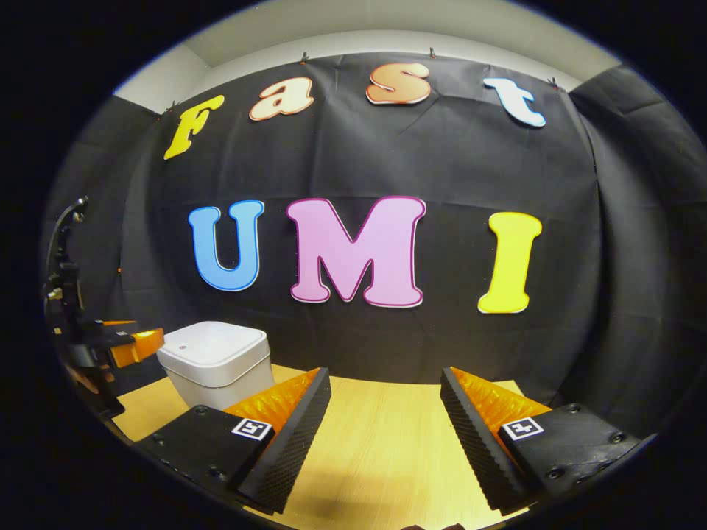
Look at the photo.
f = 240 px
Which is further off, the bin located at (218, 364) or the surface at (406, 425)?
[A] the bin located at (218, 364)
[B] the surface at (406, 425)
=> [B]
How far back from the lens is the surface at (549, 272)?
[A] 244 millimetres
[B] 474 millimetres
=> [B]
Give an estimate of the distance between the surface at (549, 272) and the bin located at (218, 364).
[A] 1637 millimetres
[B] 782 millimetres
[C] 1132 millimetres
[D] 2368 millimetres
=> [B]
